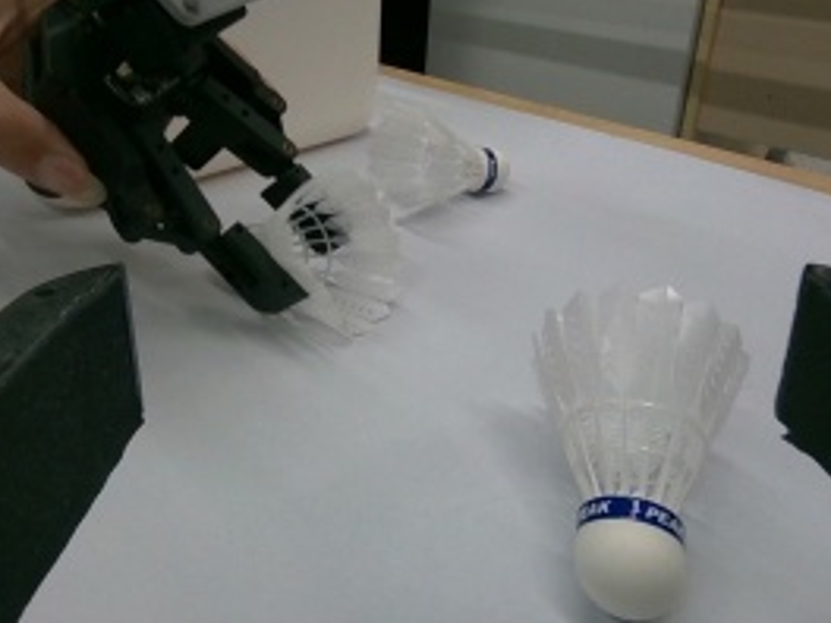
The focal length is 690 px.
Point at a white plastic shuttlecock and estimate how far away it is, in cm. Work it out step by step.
Position in the image: (640, 353)
Opposite edges: (576, 575), (659, 291)
Size in the image = √((659 - 576)² + (575 - 291)²) = 296 px
Actual size ≈ 7.7 cm
Distance from the camera = focal length · actual size / size in the image = 690 · 7.7 / 296 = 17.9 cm
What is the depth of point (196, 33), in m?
0.249
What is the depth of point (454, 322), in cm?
28.1
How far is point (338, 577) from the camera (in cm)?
17.4
